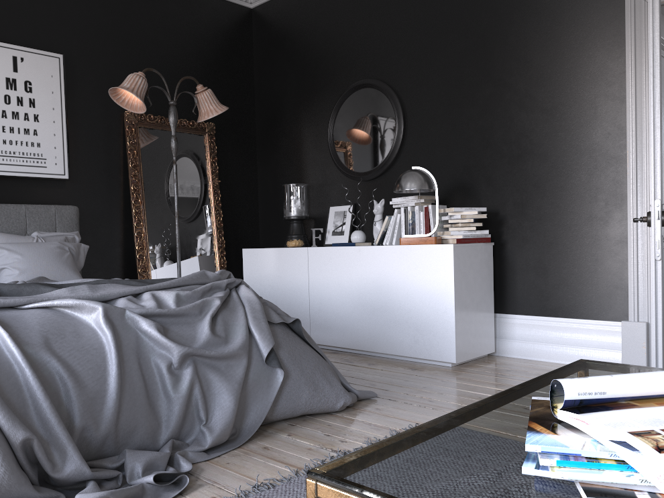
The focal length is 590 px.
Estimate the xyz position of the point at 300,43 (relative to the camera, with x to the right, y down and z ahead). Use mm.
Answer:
(-325, -2094, 6116)

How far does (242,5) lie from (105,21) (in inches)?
64.9

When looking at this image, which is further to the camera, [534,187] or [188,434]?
[534,187]

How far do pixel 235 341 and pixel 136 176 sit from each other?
312 cm

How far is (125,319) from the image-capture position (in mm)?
2679

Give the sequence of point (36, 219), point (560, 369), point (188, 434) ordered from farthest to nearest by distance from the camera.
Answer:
point (36, 219) → point (188, 434) → point (560, 369)

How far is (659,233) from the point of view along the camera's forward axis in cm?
291

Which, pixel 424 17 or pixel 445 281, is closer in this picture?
pixel 445 281

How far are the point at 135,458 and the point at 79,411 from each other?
0.29 m

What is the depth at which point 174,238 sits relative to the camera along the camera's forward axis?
5.74 meters

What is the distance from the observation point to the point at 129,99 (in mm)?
4955

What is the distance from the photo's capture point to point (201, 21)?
6159mm

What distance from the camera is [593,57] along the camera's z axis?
4.11 m

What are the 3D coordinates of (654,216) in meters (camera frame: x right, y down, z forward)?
(1.58, -0.16, 2.92)

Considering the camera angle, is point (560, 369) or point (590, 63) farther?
point (590, 63)

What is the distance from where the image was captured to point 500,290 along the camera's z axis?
4.63 metres

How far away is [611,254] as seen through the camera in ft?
13.3

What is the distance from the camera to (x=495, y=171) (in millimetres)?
4635

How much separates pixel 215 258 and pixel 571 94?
11.8 ft

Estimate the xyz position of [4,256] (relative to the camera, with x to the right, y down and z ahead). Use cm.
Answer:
(-230, 5, 417)

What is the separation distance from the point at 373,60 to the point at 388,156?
92 cm

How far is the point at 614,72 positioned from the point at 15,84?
14.8 ft

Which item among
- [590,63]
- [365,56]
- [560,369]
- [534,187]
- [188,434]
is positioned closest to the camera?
[560,369]
